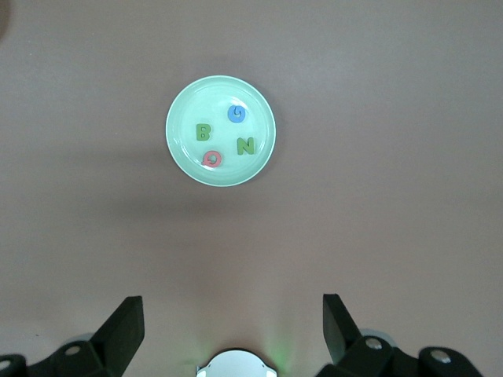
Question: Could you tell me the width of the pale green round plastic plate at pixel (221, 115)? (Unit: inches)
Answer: 7.8 in

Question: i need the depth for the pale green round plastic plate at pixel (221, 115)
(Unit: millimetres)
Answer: 562 mm

